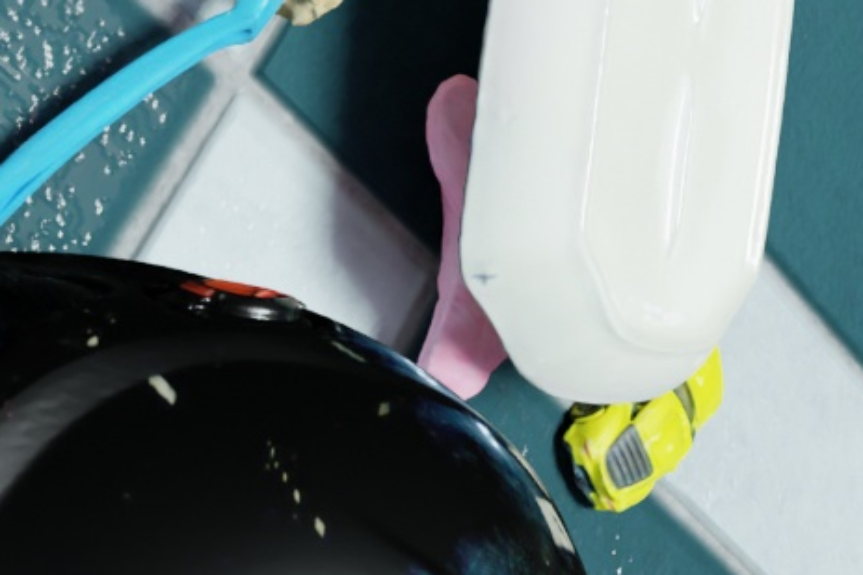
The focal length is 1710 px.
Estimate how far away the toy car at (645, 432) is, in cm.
75.0
